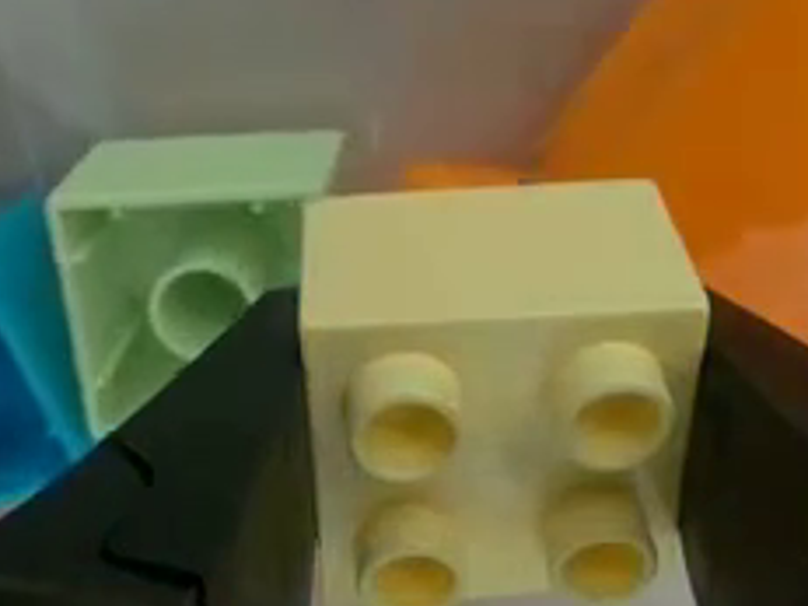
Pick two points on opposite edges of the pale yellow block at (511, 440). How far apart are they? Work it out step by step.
Actual size: about 3.6 cm
Edge pixels: (494, 190), (522, 592)
Size in the image = sqrt((522 - 494)^2 + (592 - 190)^2) = 403 px
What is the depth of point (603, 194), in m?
0.105
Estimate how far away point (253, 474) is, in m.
0.070
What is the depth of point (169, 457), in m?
0.072
